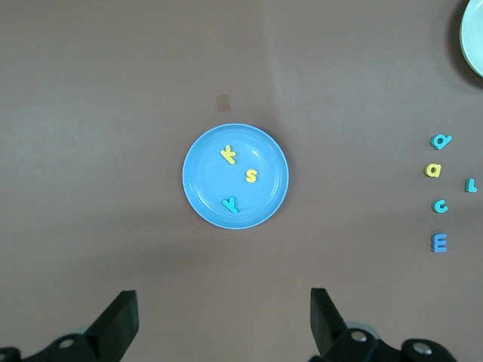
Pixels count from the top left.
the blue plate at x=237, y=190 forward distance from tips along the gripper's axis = 0.403 m
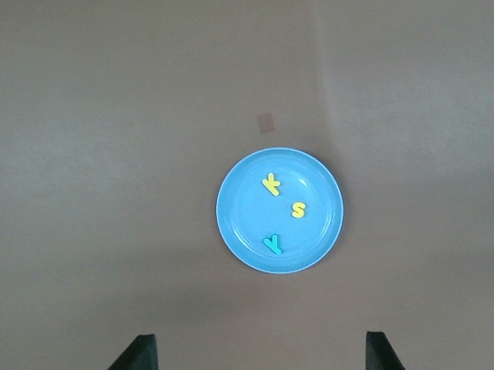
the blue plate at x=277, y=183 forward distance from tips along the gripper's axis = 0.405 m
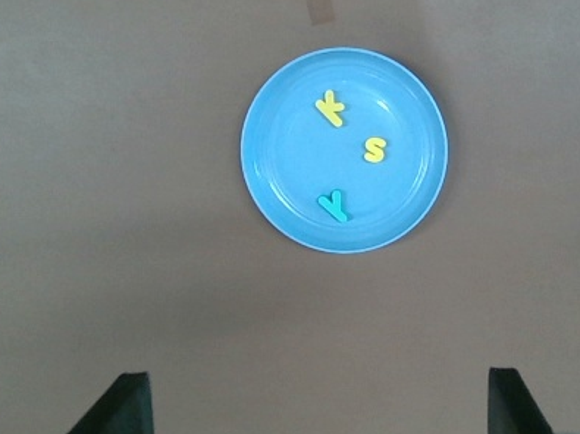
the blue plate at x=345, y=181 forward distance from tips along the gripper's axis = 0.403 m
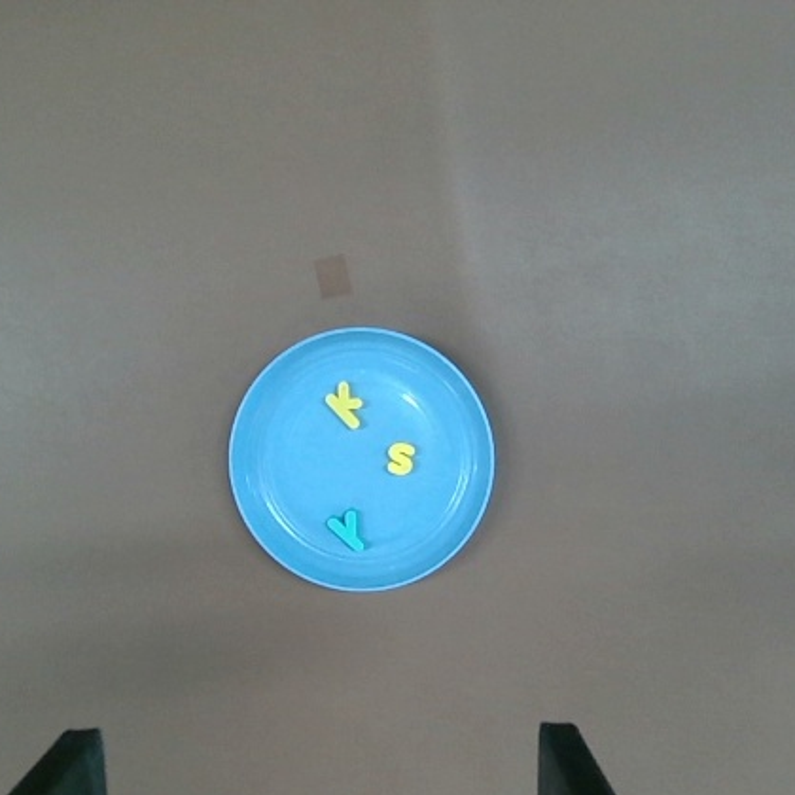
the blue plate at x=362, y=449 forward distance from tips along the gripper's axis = 0.404 m
